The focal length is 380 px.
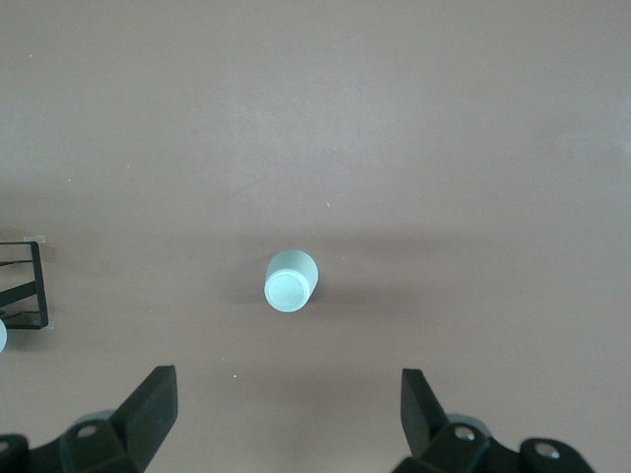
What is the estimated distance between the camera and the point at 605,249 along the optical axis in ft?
1.779

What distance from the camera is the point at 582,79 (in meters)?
0.506

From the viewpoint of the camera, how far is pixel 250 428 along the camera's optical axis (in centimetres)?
59.6

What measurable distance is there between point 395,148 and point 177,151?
0.302 meters

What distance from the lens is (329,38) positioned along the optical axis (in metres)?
0.503

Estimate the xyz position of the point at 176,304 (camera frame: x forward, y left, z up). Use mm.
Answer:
(566, 210, -100)

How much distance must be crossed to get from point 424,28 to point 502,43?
10.6 cm

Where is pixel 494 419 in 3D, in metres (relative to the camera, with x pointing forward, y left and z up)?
(0.586, -0.274, -0.281)

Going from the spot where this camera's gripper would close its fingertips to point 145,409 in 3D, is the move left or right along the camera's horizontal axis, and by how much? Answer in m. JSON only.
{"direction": "left", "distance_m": 0.045}

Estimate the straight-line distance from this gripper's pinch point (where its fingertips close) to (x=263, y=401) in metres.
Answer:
0.472

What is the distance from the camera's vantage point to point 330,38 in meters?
0.503

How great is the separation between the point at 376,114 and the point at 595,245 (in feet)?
1.204

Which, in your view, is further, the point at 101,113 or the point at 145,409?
the point at 101,113

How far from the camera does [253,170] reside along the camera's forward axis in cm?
53.3

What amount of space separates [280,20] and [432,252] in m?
0.379

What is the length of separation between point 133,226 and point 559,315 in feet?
2.089

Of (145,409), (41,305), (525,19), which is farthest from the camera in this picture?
(41,305)

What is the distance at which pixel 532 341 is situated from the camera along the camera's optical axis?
0.566 m

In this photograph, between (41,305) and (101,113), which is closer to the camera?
(101,113)

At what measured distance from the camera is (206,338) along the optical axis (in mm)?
574

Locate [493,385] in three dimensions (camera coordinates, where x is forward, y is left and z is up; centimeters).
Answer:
(57.8, -26.8, -22.6)

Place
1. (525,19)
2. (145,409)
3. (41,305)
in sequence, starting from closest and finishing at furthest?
(145,409), (525,19), (41,305)

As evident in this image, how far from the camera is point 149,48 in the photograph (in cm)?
50.9

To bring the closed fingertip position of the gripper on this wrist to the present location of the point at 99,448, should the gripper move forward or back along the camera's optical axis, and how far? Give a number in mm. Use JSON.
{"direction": "back", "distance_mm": 64}

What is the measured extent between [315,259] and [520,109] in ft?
1.139

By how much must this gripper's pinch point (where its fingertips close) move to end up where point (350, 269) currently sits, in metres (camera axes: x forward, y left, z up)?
(0.389, -0.058, 0.014)
